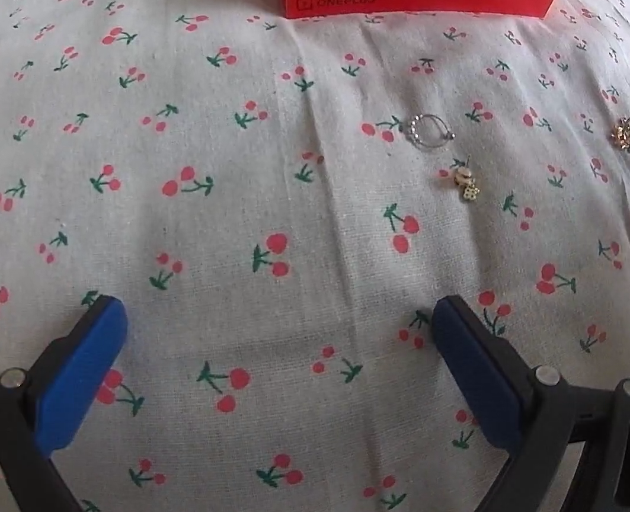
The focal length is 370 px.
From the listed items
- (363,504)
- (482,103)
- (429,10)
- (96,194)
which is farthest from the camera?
(429,10)

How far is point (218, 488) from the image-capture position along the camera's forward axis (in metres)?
0.088

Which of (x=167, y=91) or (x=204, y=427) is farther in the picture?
(x=167, y=91)

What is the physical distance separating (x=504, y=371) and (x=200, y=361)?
8.1 cm

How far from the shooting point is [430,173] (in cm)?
12.6

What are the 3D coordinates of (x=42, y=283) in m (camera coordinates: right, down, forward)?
(-0.095, 0.014, 0.104)

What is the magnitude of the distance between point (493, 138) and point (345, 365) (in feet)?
0.346

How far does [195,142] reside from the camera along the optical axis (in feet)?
0.400

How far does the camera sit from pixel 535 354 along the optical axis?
103 millimetres

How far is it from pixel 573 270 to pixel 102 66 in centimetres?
21.4

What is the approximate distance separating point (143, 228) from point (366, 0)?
0.491ft

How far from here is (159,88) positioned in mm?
126

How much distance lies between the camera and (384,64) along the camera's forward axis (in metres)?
0.142

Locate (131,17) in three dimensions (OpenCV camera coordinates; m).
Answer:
(-0.090, -0.116, 0.135)

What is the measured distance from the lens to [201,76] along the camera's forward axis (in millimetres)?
128

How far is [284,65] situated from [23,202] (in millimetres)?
123

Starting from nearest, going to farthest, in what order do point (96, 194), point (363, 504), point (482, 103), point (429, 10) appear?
point (363, 504), point (96, 194), point (482, 103), point (429, 10)

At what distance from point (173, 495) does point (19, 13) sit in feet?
0.935

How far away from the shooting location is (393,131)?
0.131 meters

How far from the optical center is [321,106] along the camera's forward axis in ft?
0.429

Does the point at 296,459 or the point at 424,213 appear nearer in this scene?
the point at 296,459

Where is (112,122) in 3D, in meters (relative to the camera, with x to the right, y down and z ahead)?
(-0.080, -0.051, 0.121)

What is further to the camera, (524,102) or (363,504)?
(524,102)
